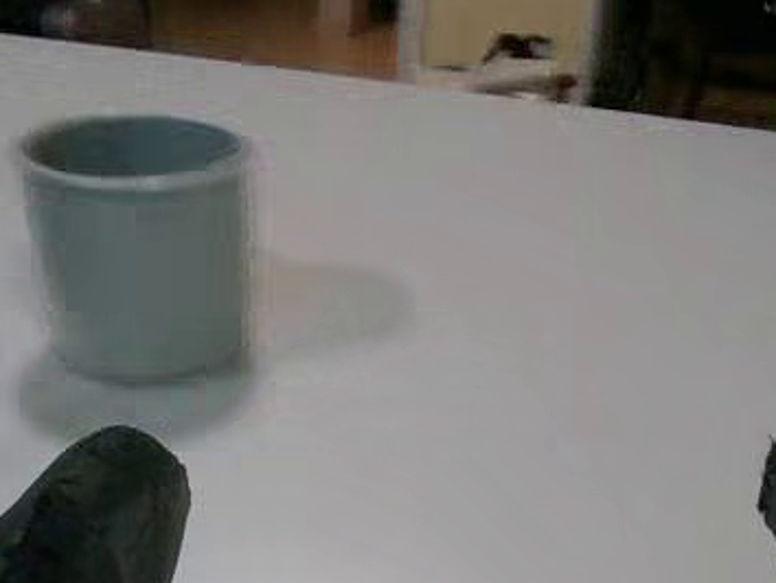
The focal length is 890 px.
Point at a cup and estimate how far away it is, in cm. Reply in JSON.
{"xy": [139, 244], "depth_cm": 28.1}
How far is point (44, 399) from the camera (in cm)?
30.4
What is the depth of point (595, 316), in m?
0.382
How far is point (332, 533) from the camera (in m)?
0.257
